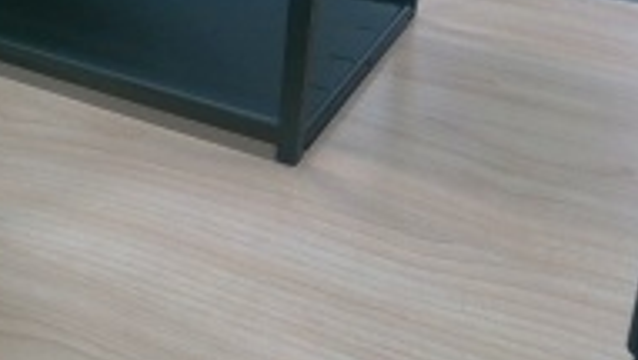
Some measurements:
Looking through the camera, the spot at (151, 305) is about three hundred millimetres away.
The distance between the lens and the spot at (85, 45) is four hundred fifty-one millimetres.
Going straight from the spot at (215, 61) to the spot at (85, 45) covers eighty-five millimetres.
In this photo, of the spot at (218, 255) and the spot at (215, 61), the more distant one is the spot at (215, 61).
